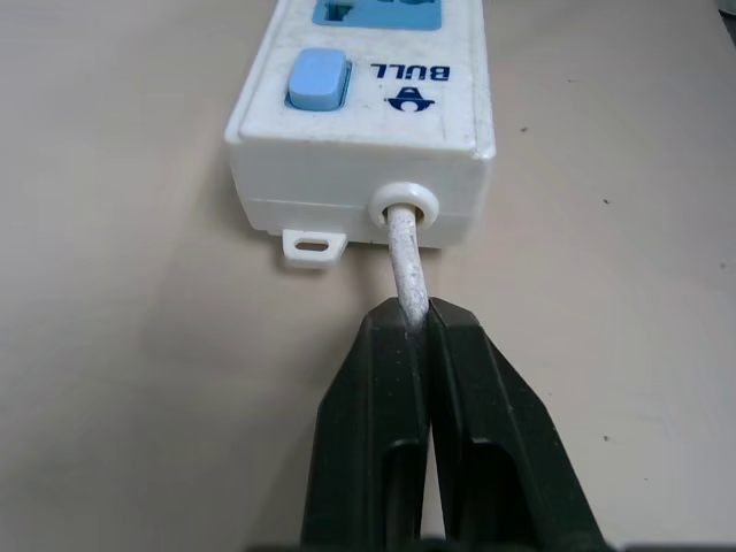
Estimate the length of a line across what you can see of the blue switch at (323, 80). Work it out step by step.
Actual size ≈ 1.3 cm
Opposite edges: (291, 76), (346, 83)
Size in the image = sqrt((346 - 291)^2 + (83 - 76)^2) = 55 px
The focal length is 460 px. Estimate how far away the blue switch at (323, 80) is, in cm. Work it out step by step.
Depth = focal length * actual size / size in the image = 460 * 1.3 / 55 = 10.9 cm
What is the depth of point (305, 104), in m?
0.101
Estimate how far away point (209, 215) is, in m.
0.136
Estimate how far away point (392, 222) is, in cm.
10.7
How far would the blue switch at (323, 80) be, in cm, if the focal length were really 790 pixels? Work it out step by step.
Depth = focal length * actual size / size in the image = 790 * 1.3 / 55 = 18.7 cm
